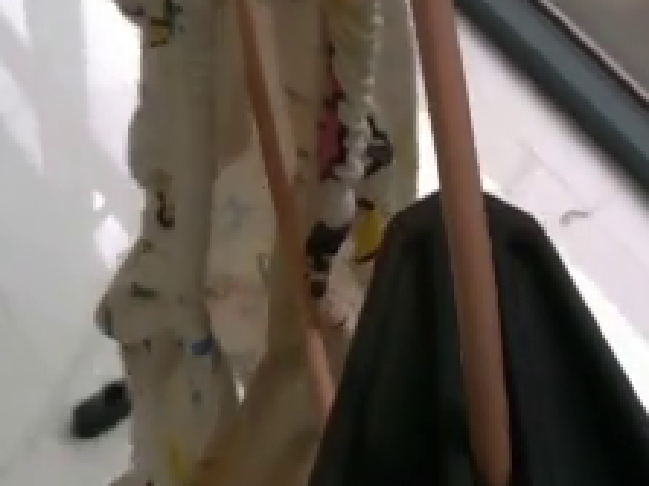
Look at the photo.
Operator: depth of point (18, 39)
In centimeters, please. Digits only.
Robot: 147.5
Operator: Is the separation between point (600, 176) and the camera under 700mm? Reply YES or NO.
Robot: NO.
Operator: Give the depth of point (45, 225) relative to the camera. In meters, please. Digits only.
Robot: 1.294
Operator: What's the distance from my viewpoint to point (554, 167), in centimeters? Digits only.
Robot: 151.1
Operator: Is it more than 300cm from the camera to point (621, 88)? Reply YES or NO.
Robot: NO.
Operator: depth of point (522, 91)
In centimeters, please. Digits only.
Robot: 158.7
